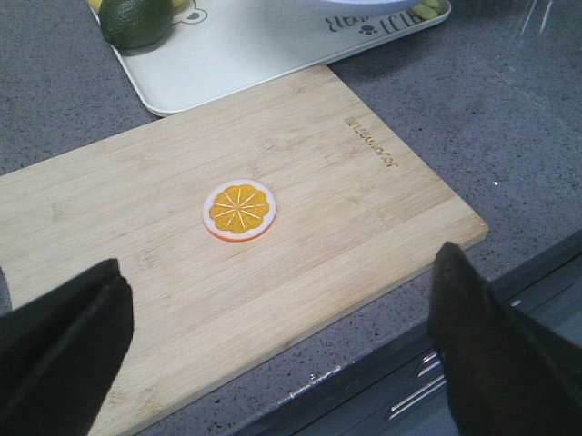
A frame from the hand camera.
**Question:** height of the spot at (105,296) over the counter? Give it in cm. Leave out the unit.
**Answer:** 21.0

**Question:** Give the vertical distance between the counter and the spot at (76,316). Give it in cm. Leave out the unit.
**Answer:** 21.4

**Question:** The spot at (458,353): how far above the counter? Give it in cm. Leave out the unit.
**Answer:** 19.7

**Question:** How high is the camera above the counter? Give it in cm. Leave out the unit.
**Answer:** 29.0

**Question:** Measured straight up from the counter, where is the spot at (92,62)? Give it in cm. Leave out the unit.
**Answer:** 0.0

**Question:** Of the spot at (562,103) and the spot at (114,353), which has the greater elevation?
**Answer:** spot at (114,353)

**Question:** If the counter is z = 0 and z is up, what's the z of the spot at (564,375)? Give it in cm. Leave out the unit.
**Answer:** 22.0

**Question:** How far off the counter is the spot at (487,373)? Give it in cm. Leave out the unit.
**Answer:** 20.4

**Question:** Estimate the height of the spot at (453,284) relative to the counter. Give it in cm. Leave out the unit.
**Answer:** 20.3

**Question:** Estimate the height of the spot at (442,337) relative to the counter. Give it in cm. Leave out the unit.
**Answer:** 19.2

